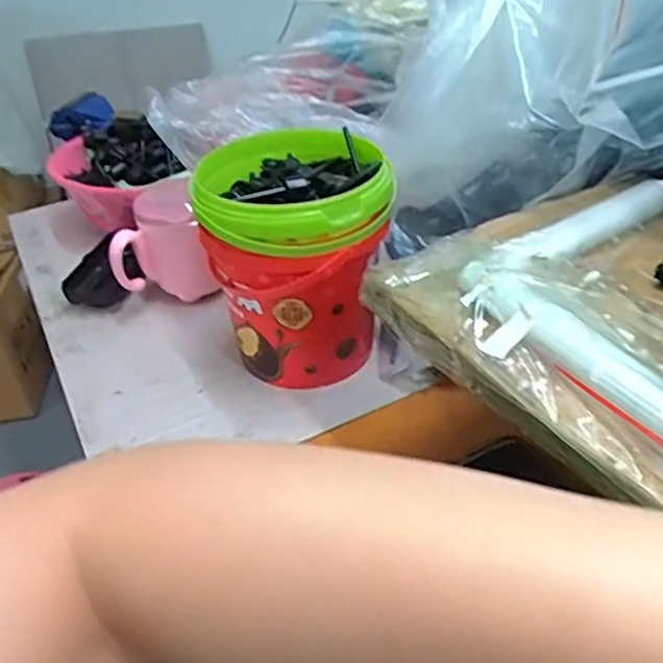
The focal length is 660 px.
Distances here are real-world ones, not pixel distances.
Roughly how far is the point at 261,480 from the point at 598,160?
0.363m

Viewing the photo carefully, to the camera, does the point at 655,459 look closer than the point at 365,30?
Yes

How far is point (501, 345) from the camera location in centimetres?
30.0

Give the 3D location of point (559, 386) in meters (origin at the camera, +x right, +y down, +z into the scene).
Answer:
(0.095, 0.023, 0.278)

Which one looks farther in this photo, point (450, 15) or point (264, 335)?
point (450, 15)

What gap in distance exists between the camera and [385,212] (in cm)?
43.4

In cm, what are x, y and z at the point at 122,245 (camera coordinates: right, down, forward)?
(-16.9, -6.9, 53.5)

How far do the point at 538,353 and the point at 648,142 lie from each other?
163mm

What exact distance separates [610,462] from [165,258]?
16.12 inches

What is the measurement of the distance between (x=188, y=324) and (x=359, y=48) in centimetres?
34.1

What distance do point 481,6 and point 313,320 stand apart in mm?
282

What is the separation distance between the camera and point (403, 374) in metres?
0.503

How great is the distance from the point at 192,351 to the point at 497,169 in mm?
284

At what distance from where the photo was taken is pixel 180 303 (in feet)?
1.921

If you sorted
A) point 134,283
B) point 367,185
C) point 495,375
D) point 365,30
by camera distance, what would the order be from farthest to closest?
point 365,30
point 134,283
point 367,185
point 495,375

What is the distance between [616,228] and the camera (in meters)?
0.360

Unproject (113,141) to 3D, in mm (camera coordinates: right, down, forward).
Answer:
(-219, -191, 666)

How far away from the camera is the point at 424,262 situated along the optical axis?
1.187ft

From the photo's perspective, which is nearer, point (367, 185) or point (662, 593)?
point (662, 593)

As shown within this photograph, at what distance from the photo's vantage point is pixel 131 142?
666 millimetres

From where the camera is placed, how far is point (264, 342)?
18.87 inches

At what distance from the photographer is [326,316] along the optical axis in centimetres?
45.2

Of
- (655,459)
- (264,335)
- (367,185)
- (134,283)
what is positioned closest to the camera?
(655,459)
